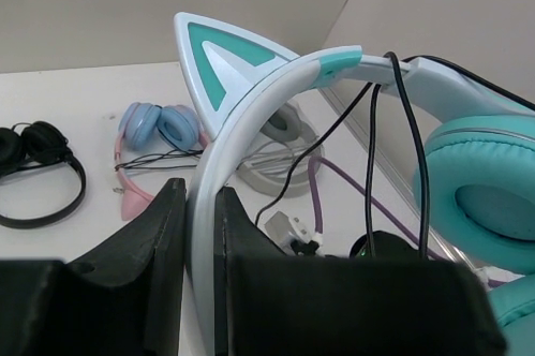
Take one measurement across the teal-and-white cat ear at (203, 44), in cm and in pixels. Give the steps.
Real size ~ 3.9 cm
Endpoints: (176, 17), (248, 90)
Size in pixels = sqrt((248 - 176)**2 + (90 - 17)**2) = 103 px
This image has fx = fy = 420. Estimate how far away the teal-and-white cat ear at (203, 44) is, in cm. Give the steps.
Distance from the camera = focal length * real size / size in pixels = 420 * 3.9 / 103 = 15.9 cm
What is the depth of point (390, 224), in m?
0.815
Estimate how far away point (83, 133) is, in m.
0.748
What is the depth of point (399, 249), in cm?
42.0
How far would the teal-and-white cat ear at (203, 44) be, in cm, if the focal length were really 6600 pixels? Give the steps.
Distance from the camera = focal length * real size / size in pixels = 6600 * 3.9 / 103 = 249.9 cm
